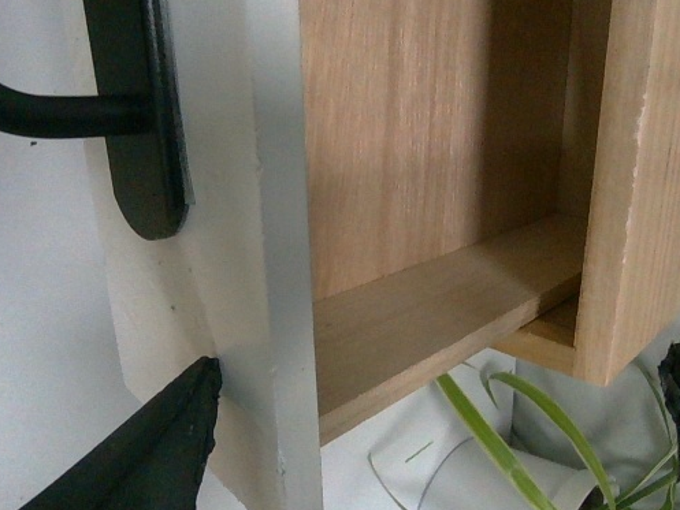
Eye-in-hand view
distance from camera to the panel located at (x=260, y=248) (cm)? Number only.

8.5

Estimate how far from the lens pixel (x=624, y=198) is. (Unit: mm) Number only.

143

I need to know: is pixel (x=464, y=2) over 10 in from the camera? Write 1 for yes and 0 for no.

0

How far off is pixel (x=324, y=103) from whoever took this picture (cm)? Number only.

16.7

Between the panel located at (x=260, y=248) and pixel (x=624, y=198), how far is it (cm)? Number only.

10.8

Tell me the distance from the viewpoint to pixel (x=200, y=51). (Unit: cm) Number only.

8.3

